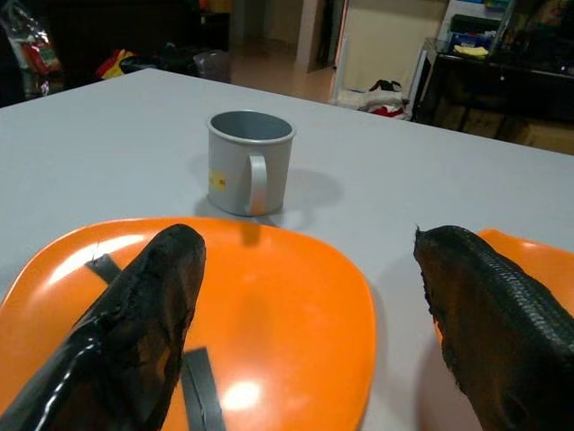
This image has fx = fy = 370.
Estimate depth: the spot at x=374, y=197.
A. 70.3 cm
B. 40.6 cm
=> B
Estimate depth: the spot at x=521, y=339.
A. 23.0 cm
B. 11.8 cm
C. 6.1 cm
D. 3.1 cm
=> C
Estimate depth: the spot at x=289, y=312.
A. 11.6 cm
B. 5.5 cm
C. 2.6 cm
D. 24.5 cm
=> D
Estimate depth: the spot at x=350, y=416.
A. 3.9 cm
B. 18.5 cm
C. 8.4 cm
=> B
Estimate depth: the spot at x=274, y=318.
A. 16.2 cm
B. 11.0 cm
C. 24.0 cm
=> C
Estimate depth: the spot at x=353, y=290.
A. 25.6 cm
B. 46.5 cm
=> A
